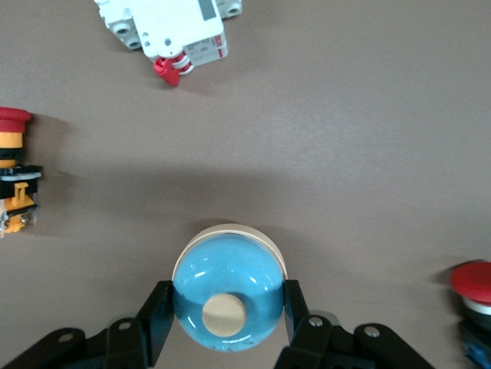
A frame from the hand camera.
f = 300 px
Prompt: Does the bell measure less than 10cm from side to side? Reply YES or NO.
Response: YES

